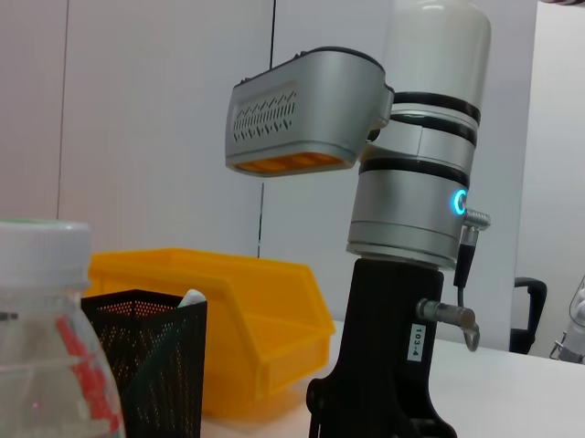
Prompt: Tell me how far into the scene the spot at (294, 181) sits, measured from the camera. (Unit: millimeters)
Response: 908

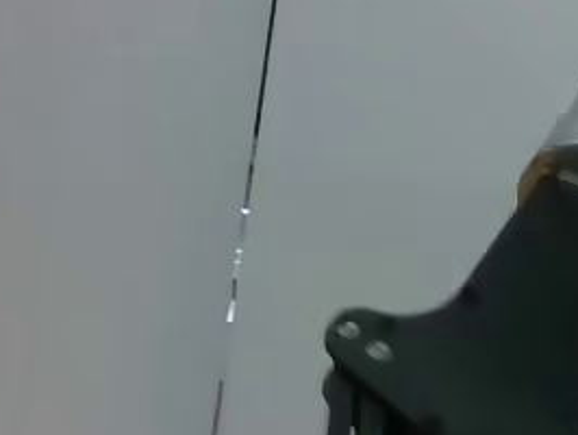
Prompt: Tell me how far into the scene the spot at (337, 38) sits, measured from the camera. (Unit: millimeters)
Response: 965

